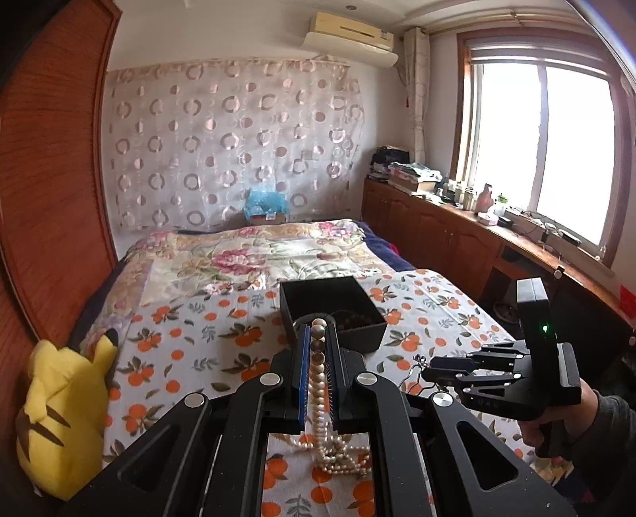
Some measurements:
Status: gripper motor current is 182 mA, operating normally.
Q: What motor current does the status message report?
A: 182 mA
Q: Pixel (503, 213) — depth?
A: 1.33 m
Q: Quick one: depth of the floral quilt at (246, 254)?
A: 1.20 m
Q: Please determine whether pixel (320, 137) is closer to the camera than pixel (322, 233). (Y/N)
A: N
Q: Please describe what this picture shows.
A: The picture shows a bedroom in which black grippers are positioned over a patterned bed holding a string of beads and a black box, with a yellow plush toy to the left and a bright window to the right.
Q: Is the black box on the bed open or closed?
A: The black box is open at the top.
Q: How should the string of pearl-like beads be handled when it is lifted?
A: Gently, without pulling or snagging the strand.
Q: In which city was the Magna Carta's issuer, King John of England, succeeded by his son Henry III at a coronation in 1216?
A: Henry III was crowned in Gloucester in 1216.
